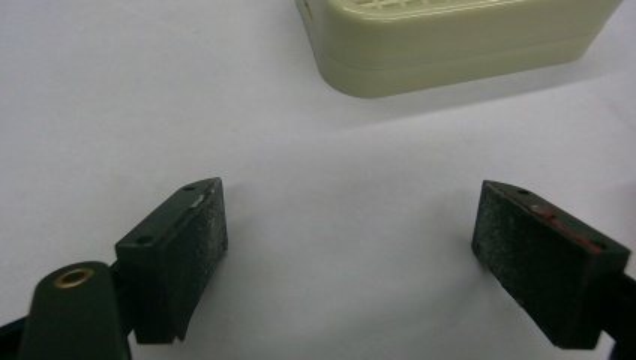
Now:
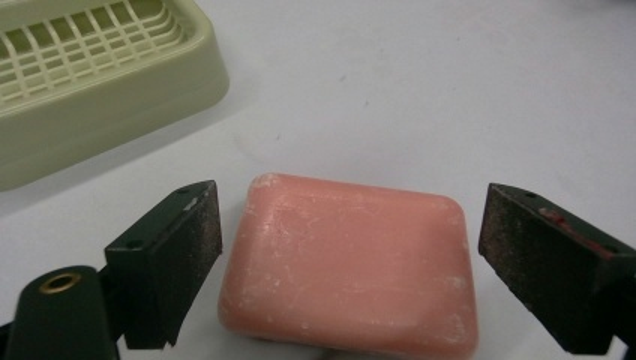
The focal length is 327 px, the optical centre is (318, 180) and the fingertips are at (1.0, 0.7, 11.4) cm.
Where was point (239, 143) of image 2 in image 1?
[617, 111]
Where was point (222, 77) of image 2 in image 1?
[595, 32]
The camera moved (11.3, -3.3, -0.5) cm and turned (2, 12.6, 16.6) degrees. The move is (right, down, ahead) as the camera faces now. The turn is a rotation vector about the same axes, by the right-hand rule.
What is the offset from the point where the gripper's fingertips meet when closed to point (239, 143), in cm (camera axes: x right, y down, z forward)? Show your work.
In image 1: (617, 111)
Lens distortion: small
Corrected for the turn = (617, 111) rotated by (-2, -12.6, -16.6) degrees = (480, 71)
Shift in x = 480 - 239 = 241 px
Pixels from centre = 480 - 318 = 162 px
Depth = (focal length * move right - pixels from centre * move ahead) / shift = (327 * 11.3 - 162 * (-0.5)) / 241 = (3695.1 - (-81)) / 241 = 3776.1 / 241 = 15.7 cm
Right of the camera = (x - centre x) * depth / focal length = (239 - 318) * 15.7 / 327 = -3.8 cm
Down from the camera = (y - centre y) * depth / focal length = (143 - 180) * 15.7 / 327 = -1.8 cm
Offset = (right, down, depth) - fingertips = (-3.8, -1.8, 15.7) - (1.0, 0.7, 11.4) = (-4.8, -2.5, 4.3) cm
Is that point where the fingertips would close? no
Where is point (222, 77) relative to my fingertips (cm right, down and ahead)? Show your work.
In image 1: (595, 32)
Lens distortion: small
Corrected for the turn = (595, 32) rotated by (-2, -12.6, -16.6) degrees = (445, 10)
Shift in x = 445 - 222 = 223 px
Pixels from centre = 445 - 318 = 127 px
Depth = (focal length * move right - pixels from centre * move ahead) / shift = (327 * 11.3 - 127 * (-0.5)) / 223 = (3695.1 - (-63.5)) / 223 = 3758.6 / 223 = 16.9 cm
Right of the camera = (x - centre x) * depth / focal length = (222 - 318) * 16.9 / 327 = -5.0 cm
Down from the camera = (y - centre y) * depth / focal length = (77 - 180) * 16.9 / 327 = -5.3 cm
Offset = (right, down, depth) - fingertips = (-5.0, -5.3, 16.9) - (1.0, 0.7, 11.4) = (-6.0, -6.0, 5.5) cm
Is that point where the fingertips would close? no
